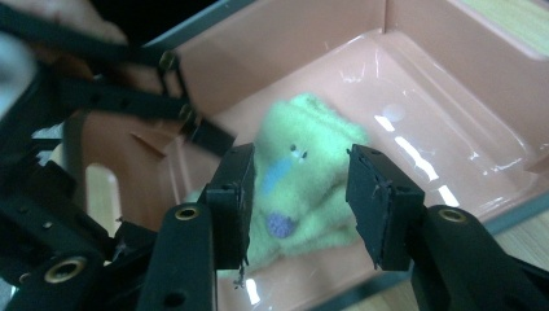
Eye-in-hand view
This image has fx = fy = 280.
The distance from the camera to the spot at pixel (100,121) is 20.6 cm.
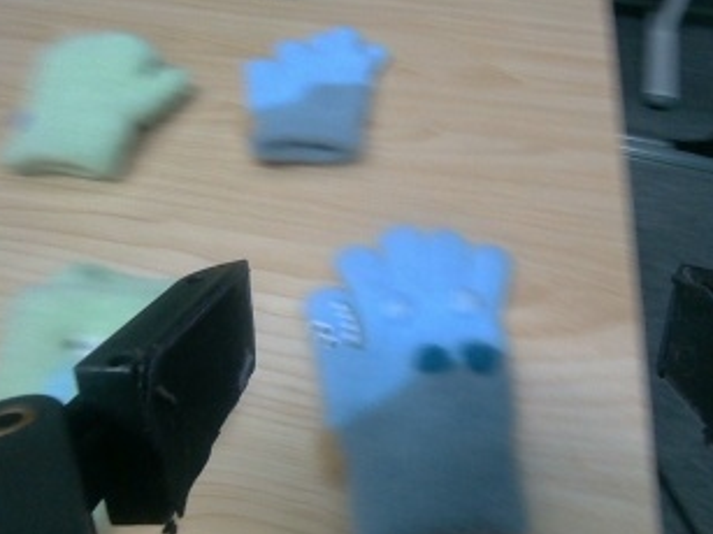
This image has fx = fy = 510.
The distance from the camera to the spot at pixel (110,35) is 31.5 cm.
